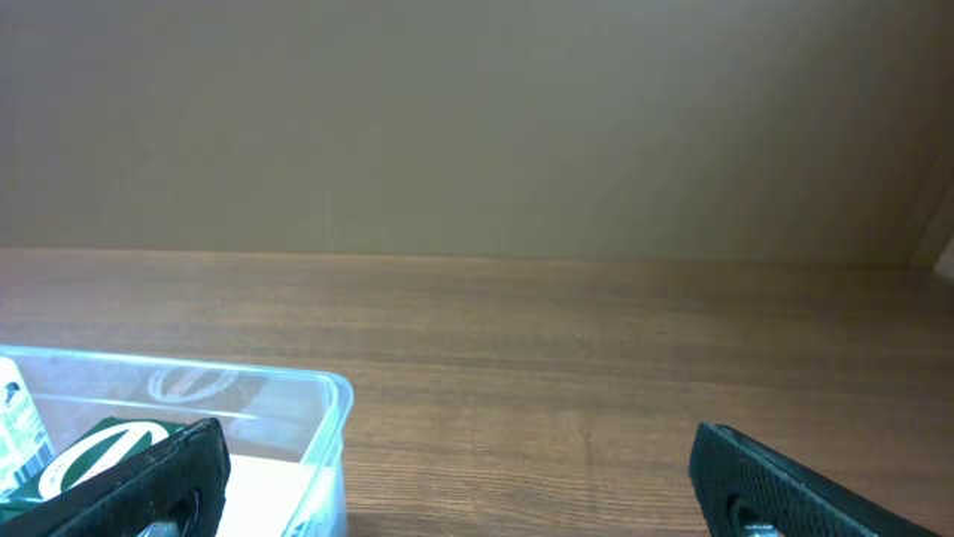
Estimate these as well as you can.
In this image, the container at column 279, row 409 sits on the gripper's left.
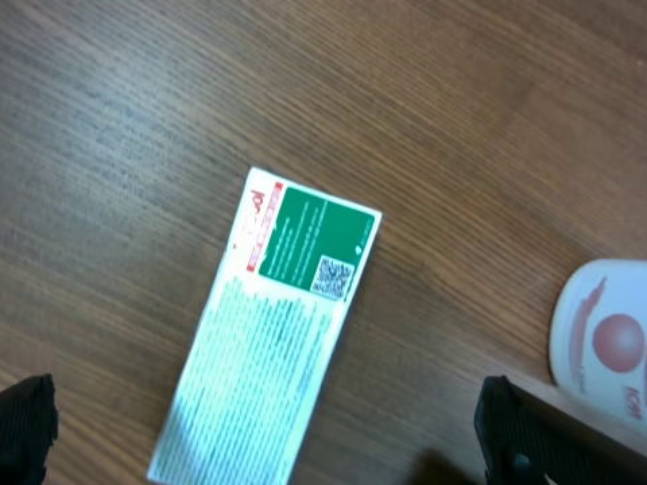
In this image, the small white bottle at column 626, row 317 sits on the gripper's right.
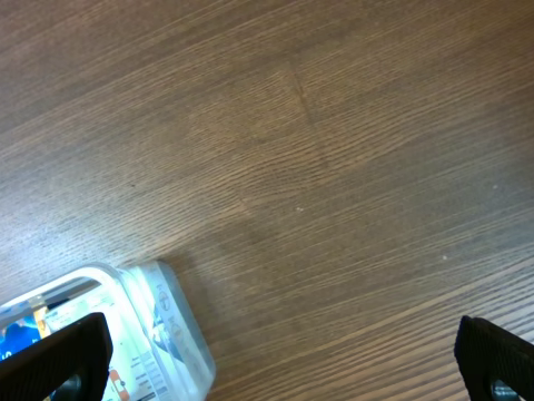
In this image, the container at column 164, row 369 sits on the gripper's left.
